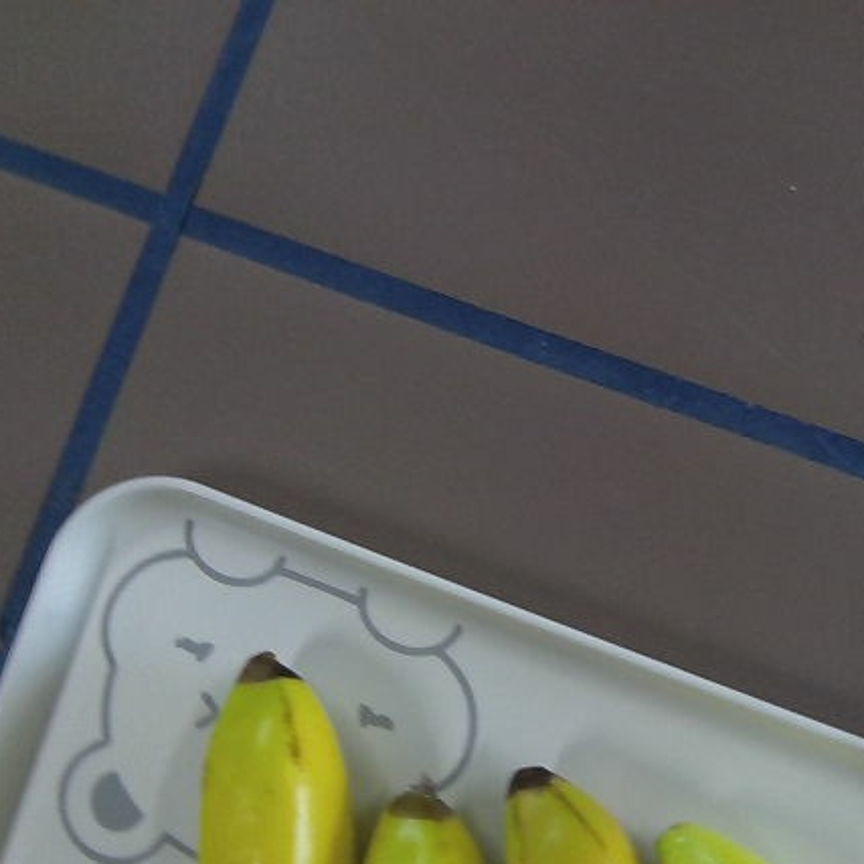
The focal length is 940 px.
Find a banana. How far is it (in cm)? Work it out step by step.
Location: (276, 858)
Endpoints: (201, 812), (351, 812)
Span in the image = 351 - 201 = 150 px
Physical span: about 3.7 cm
Depth = focal length * physical span / span in the image = 940 * 3.7 / 150 = 23.2 cm
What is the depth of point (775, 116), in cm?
27.5
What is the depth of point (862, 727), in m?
0.257
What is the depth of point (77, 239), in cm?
28.8
